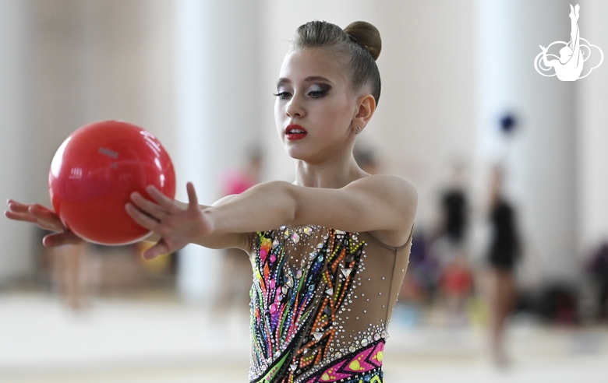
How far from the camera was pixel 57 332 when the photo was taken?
14.2 m

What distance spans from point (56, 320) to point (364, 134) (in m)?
6.53

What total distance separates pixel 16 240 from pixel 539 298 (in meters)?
9.94

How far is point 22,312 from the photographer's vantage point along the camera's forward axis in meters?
17.1

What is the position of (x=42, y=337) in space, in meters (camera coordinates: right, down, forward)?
(-2.56, 1.43, 13.52)

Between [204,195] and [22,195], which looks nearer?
[204,195]

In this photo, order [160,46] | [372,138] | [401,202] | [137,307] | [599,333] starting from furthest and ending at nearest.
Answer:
[160,46], [372,138], [137,307], [599,333], [401,202]

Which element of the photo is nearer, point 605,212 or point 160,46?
point 605,212

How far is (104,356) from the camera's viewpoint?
1167 cm

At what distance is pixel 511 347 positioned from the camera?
13352mm

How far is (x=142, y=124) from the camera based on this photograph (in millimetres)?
27078

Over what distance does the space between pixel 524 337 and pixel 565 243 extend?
2334 mm

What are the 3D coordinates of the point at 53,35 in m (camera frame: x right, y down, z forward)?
(-5.06, -3.16, 27.95)

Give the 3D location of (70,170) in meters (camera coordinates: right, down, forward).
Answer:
(-0.47, -0.04, 2.80)

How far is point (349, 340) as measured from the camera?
10.8 ft

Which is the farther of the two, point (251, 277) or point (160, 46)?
point (160, 46)

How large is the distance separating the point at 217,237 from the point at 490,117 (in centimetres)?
1367

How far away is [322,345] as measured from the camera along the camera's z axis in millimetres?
3256

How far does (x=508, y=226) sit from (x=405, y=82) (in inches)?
455

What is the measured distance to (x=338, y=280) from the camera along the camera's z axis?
3.27 metres

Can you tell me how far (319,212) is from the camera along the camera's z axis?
9.35 feet

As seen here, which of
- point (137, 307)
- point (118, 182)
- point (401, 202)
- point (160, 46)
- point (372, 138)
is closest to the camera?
point (118, 182)

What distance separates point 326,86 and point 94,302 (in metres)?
16.0
